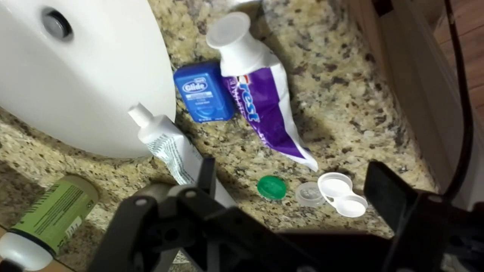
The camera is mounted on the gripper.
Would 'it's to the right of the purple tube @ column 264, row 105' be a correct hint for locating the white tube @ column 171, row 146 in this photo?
No.
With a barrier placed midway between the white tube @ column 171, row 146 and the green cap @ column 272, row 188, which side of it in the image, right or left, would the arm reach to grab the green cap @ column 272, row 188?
Right.
